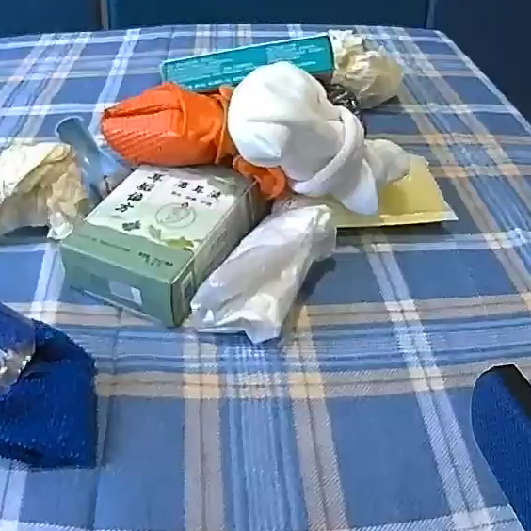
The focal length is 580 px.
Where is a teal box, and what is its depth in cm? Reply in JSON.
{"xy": [197, 73], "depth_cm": 29.8}
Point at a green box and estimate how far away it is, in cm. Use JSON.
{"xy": [165, 226], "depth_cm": 24.8}
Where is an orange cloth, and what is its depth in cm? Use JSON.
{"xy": [170, 124], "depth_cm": 27.0}
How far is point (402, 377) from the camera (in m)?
0.214
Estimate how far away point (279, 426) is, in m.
0.196
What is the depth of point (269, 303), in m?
0.221
